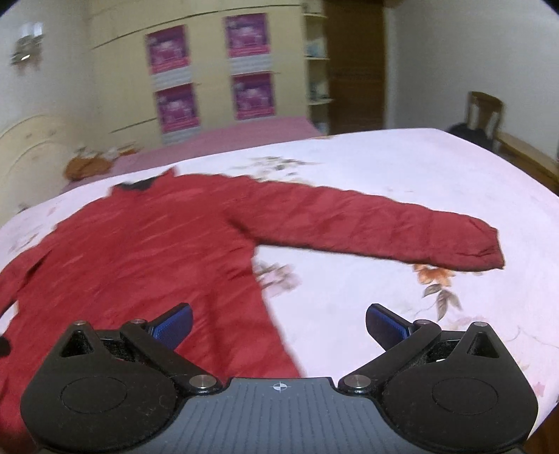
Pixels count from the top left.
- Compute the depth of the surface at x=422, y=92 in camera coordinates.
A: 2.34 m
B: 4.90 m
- A
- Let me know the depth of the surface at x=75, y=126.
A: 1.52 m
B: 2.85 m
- A
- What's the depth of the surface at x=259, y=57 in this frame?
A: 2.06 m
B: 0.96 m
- A
